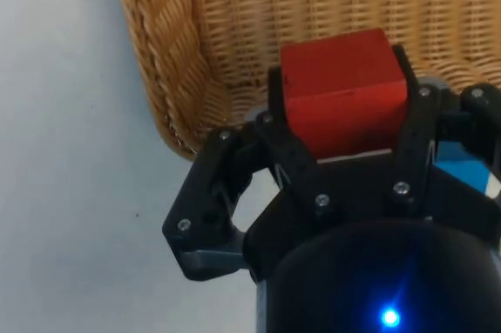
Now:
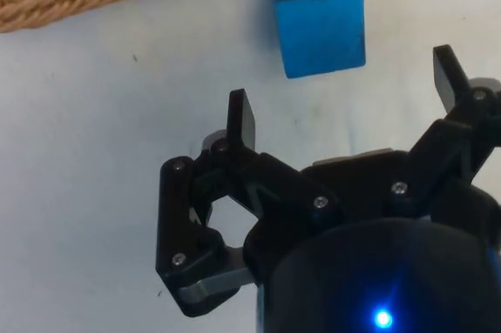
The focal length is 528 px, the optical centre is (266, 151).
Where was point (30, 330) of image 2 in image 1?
out of view
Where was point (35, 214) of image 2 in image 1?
[137, 299]
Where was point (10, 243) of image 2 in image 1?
[104, 322]
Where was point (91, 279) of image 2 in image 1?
out of view
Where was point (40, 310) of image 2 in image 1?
out of view
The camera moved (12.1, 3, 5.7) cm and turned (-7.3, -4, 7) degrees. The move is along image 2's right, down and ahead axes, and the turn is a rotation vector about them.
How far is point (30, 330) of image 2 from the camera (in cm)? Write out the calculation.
In image 1: out of view, so can't triangulate
Depth by eye ≈ 52.4 cm
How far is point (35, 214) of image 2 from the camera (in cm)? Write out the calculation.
In image 1: (137, 299)
Lens distortion: small
With the camera's turn undone = (137, 299) rotated by (7.3, 4, -7) degrees = (193, 239)
Parallax in x = 193 - 35 = 158 px
Pixels from centre = 193 - 266 = -73 px
Depth = (focal length * move right - pixels from centre * move ahead) / parallax = (528 * 12.1 - (-73) * 5.7) / 158 = (6388.8 - (-416.1)) / 158 = 6804.9 / 158 = 43.1 cm
